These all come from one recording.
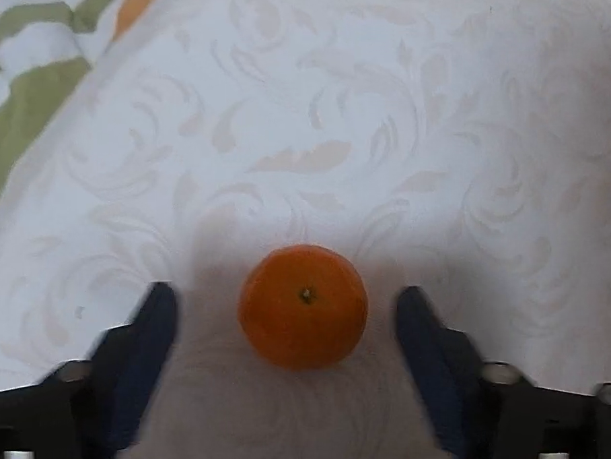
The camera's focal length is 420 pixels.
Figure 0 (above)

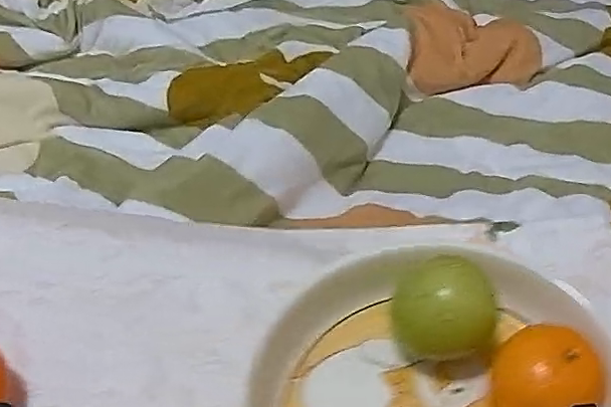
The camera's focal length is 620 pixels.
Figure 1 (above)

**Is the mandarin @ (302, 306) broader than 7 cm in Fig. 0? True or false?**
false

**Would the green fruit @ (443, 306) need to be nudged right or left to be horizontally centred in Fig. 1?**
left

